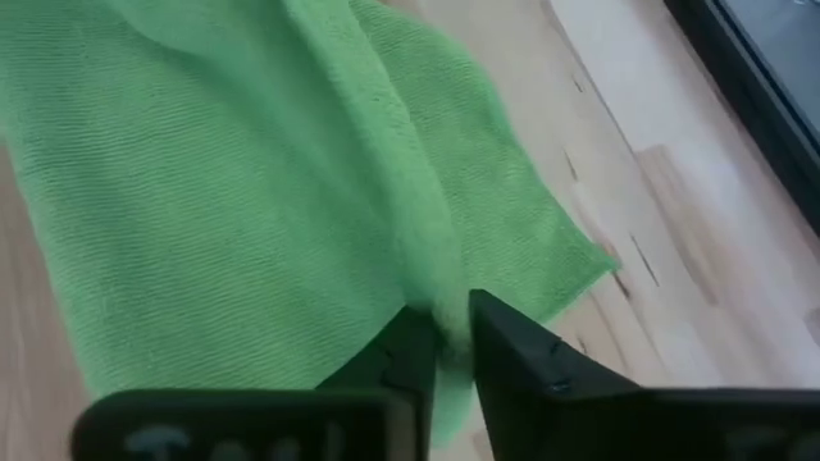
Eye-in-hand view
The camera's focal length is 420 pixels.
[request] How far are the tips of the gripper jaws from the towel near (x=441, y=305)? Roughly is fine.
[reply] My estimate: 2 cm.
